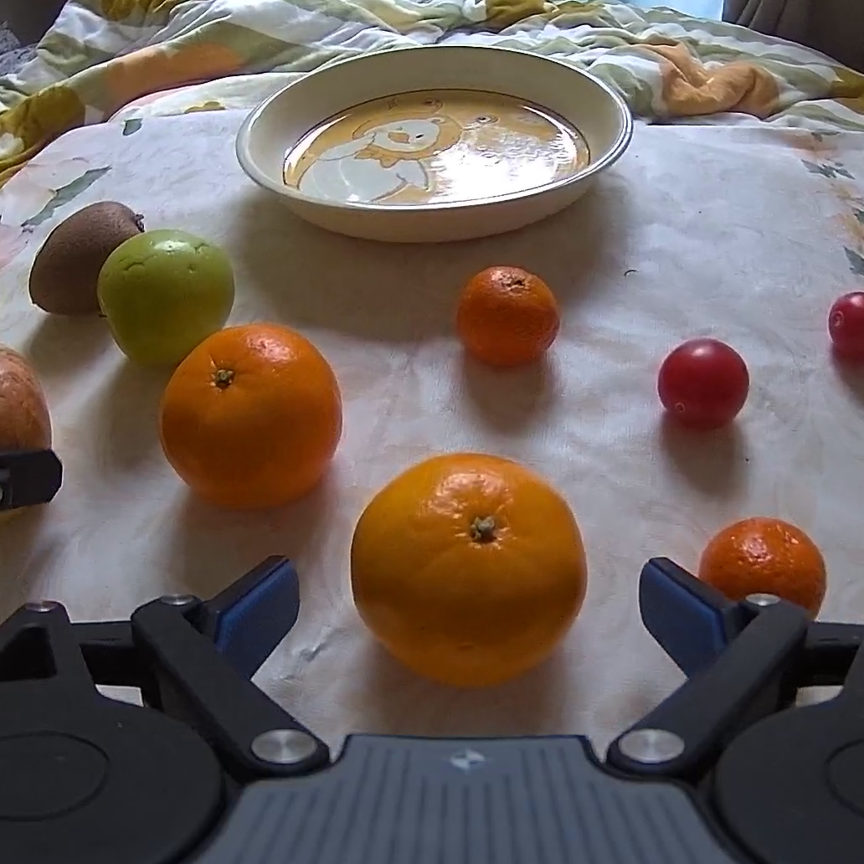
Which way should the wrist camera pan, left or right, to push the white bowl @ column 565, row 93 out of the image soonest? left
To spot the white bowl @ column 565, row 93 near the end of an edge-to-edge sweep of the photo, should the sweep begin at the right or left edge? left
